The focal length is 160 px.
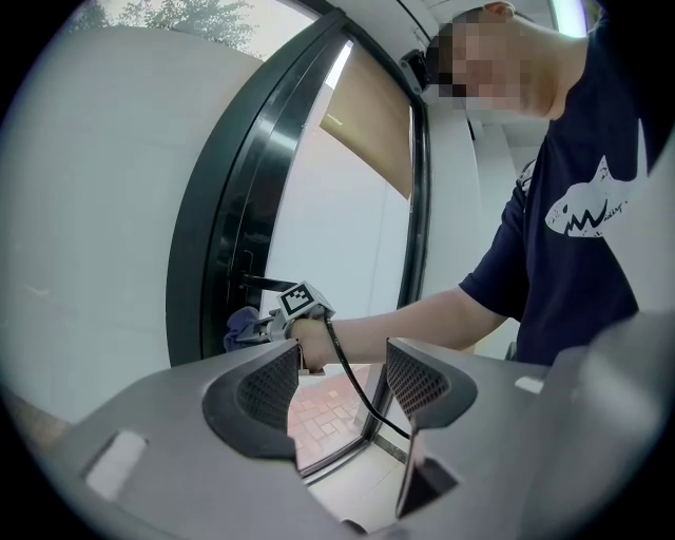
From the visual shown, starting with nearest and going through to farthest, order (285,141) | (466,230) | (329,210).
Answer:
(285,141) < (329,210) < (466,230)

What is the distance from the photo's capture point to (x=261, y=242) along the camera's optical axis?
32.9cm

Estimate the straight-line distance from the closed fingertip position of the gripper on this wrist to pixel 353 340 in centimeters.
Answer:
13.9

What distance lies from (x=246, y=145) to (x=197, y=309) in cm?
35.6

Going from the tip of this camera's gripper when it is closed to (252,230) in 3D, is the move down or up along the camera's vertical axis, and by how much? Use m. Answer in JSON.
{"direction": "up", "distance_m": 0.135}

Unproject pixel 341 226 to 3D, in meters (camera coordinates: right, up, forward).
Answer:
(0.006, 0.134, 0.491)

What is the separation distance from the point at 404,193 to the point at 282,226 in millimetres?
636

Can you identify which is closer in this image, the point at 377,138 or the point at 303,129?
the point at 303,129

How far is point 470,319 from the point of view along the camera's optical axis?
20.8cm

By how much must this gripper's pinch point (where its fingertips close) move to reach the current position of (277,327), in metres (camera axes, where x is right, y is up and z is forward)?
(-0.115, -0.049, 0.147)

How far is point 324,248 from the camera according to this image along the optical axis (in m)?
0.460

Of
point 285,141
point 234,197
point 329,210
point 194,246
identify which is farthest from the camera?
point 329,210

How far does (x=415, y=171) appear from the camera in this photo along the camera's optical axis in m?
0.802

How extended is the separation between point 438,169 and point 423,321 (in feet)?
3.419

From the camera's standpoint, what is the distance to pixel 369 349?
0.749ft

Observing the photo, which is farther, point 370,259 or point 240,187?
point 370,259

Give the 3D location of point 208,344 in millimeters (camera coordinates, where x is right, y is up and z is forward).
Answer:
(-279, -162, 264)

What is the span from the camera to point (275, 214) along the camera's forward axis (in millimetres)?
345

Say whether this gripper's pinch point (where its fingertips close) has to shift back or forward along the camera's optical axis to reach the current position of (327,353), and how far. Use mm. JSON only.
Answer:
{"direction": "forward", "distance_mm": 126}

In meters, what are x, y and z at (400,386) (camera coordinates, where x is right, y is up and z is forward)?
(0.035, -0.068, 0.076)

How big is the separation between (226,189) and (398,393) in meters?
0.392

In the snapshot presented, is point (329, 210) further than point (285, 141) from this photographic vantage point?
Yes

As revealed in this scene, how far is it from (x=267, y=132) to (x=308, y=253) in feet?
1.065

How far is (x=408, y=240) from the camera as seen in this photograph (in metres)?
0.793

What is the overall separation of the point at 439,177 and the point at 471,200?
24.7 centimetres

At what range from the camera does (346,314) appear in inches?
21.76

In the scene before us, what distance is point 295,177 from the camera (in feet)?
1.218
